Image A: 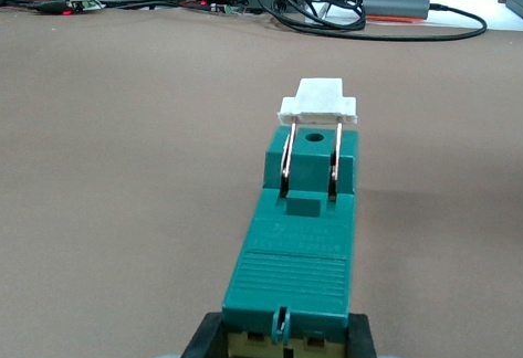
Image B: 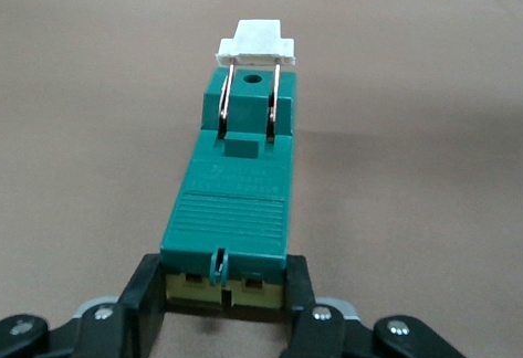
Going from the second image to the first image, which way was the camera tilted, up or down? up
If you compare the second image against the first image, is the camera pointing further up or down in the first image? up
